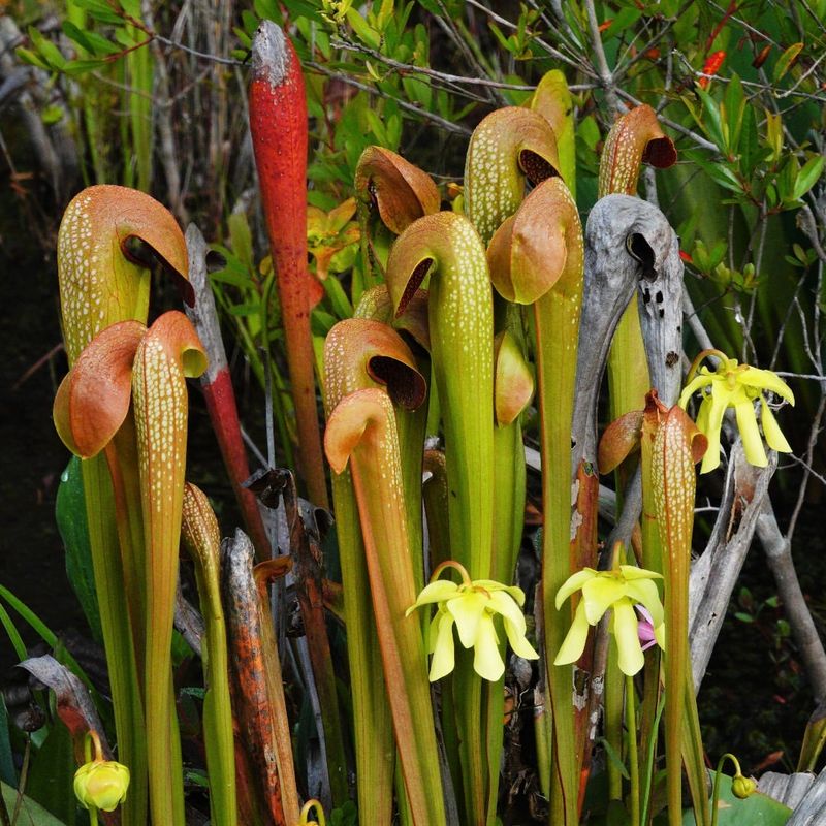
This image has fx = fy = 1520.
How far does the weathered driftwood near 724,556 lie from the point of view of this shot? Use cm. Depth: 78.7 cm.
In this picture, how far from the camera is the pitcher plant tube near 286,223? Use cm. It's roughly 68.3 cm from the lens.
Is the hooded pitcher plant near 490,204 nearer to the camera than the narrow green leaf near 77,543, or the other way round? The closer one is the hooded pitcher plant.
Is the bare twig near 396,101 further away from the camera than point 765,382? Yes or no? Yes.
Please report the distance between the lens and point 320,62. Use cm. Point 320,62 sits about 99.3 cm away.
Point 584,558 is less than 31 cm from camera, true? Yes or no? No.
